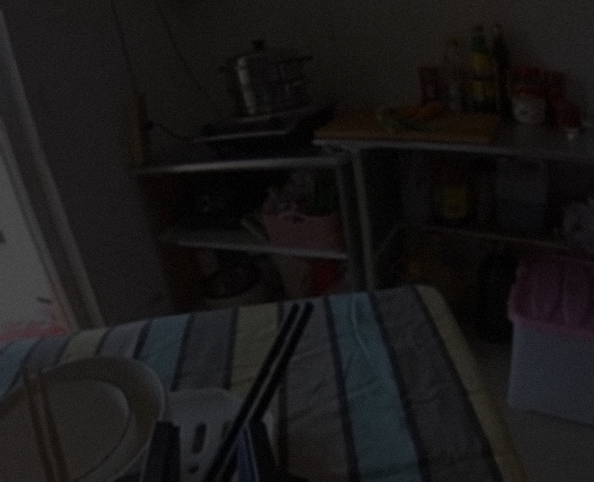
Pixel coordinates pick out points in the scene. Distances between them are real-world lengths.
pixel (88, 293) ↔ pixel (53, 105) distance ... 0.61 m
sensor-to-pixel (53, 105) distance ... 1.25 m
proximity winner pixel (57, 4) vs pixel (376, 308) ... pixel (376, 308)
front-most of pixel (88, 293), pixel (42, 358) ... pixel (42, 358)
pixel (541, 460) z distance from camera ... 1.05 m
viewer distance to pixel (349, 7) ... 1.46 m
